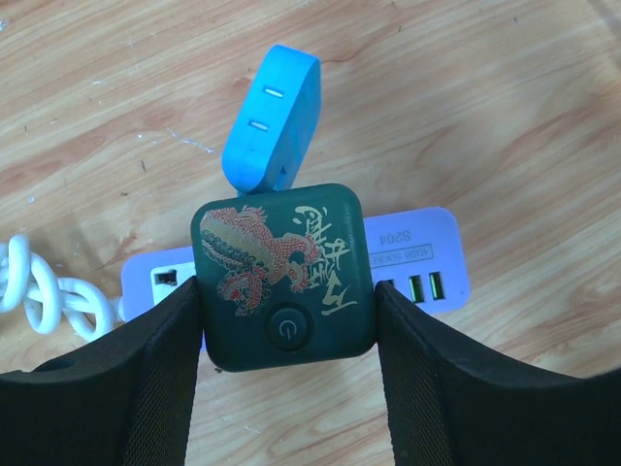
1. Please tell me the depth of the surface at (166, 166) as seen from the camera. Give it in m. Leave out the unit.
0.227
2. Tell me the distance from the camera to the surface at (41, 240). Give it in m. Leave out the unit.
0.221
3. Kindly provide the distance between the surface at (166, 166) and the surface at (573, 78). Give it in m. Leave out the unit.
0.231
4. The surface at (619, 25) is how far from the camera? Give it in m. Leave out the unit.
0.241
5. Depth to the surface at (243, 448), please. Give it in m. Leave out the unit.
0.212
